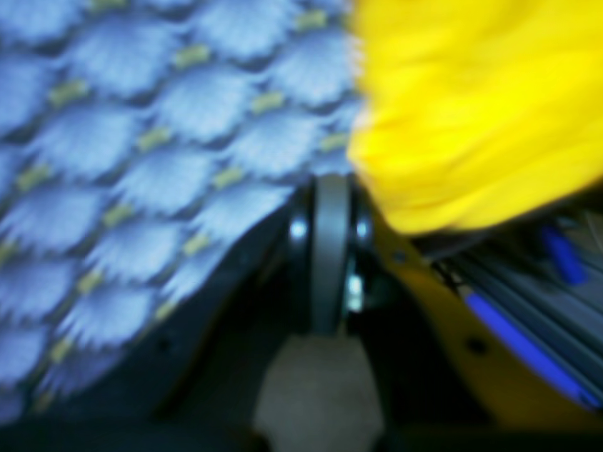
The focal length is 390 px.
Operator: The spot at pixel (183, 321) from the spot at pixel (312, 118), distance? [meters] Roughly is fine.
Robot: 0.09 m
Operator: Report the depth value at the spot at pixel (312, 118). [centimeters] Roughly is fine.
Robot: 13 cm
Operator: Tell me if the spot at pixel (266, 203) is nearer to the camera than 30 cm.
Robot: yes
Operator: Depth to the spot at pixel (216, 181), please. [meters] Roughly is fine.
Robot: 0.14 m
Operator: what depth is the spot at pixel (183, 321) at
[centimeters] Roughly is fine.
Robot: 7 cm
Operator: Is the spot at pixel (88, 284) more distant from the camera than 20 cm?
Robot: no
